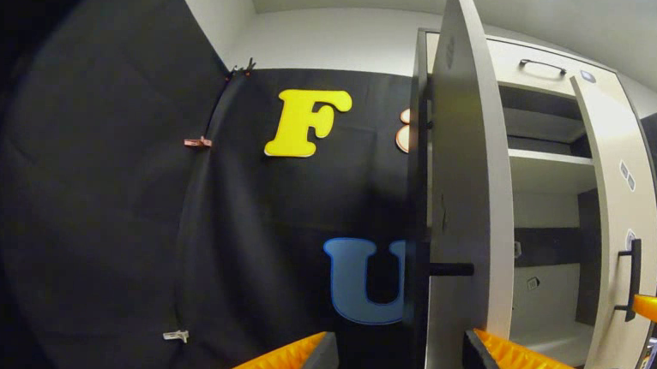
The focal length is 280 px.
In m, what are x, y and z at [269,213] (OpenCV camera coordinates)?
(-0.177, 0.094, 0.801)

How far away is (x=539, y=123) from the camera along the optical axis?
0.508 meters

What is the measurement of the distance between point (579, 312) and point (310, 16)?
1862 millimetres

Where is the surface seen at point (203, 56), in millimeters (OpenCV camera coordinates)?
(-457, -490, 774)

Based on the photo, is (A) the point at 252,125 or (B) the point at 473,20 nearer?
(B) the point at 473,20

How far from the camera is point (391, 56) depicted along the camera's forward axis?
3.480 feet

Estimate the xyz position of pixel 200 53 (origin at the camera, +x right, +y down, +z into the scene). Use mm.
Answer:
(-463, -492, 753)

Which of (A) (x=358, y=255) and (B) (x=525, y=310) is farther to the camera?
(A) (x=358, y=255)

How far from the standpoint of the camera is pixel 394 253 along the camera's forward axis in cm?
73.5

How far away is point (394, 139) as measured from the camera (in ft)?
2.842

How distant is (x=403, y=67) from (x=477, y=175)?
1067 millimetres

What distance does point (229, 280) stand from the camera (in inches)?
28.85

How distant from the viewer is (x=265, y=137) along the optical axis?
885mm

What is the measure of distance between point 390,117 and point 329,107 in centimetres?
21.5

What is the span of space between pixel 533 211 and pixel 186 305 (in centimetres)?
105.1

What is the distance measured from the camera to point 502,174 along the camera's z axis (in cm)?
12.6

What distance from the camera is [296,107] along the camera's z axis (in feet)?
3.034

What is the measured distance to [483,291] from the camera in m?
0.117

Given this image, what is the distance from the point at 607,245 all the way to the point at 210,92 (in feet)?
3.610

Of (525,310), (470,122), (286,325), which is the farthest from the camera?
(286,325)

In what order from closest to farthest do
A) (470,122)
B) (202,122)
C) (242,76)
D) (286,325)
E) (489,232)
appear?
(489,232), (470,122), (286,325), (202,122), (242,76)

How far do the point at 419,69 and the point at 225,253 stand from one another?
28.79 inches
